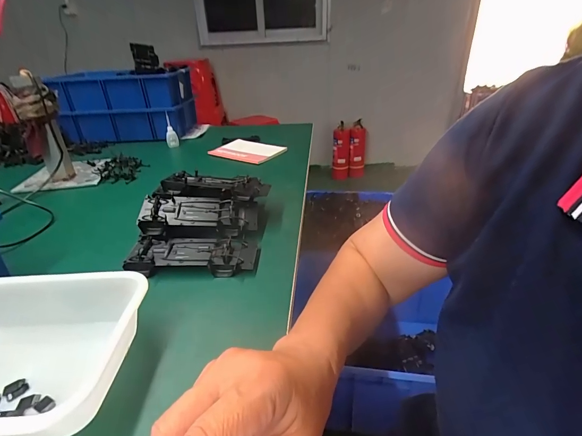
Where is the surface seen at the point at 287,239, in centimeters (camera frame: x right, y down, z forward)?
(-0.7, 3.7, 56.8)

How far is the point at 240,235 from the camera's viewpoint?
1.803 feet

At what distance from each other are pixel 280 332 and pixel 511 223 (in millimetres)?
294

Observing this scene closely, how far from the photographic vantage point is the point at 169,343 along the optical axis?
0.380 metres

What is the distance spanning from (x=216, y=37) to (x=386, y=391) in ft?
8.043

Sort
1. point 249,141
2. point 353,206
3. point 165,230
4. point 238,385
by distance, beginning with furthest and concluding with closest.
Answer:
point 353,206 → point 249,141 → point 165,230 → point 238,385

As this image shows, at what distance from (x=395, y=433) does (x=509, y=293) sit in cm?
31.7

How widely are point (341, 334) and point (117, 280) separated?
28.8 centimetres

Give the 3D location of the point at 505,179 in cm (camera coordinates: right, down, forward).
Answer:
(14.5, -2.6, 22.1)

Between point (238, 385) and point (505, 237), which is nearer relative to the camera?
point (238, 385)

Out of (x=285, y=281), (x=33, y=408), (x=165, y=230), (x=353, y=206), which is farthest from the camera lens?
(x=353, y=206)

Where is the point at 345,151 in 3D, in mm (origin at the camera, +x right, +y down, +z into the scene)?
(449, -549, 2691)

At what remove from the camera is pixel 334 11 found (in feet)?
7.496

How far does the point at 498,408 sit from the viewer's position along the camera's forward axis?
22.7 centimetres

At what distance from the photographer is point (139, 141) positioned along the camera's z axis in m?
1.164

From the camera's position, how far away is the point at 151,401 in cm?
32.3

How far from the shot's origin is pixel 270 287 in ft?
1.520

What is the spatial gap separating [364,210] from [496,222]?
4.312ft

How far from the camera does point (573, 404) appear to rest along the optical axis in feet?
0.602

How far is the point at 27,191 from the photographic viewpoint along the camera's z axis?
81.3 cm

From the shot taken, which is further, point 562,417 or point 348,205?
point 348,205

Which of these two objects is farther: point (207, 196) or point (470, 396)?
point (207, 196)

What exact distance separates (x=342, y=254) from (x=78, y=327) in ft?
1.117
